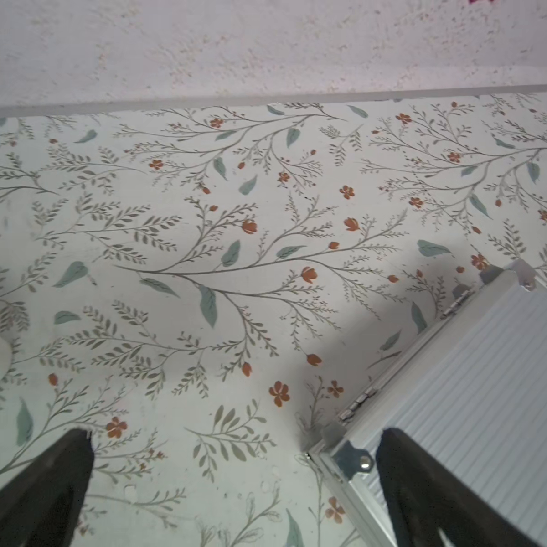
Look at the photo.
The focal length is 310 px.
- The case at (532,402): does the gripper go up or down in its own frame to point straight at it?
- Down.
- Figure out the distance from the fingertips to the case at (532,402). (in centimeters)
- 19.2 cm.
